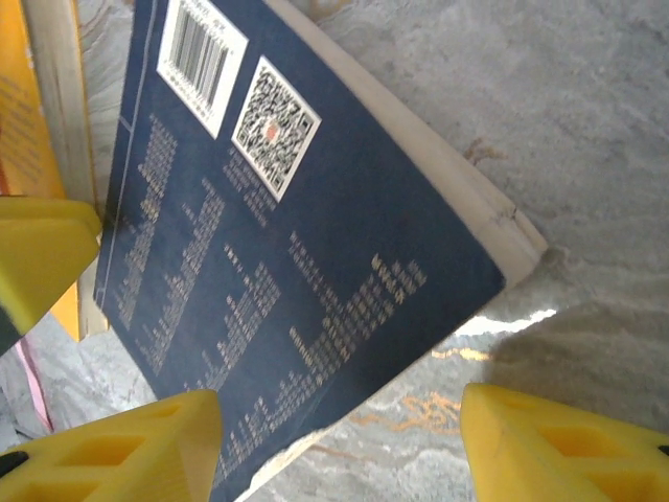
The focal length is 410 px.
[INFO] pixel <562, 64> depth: 2.7 in
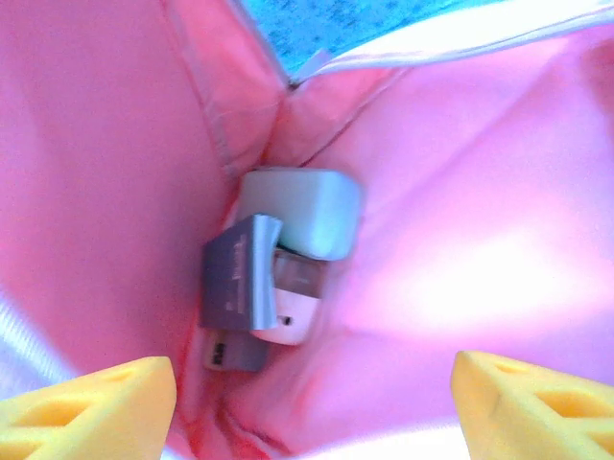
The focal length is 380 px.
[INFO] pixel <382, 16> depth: 18.4 in
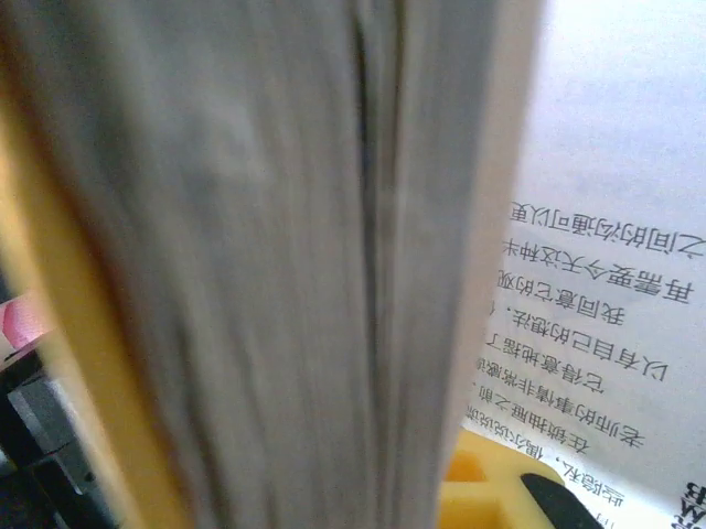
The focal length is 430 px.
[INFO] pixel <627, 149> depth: 3.1 in
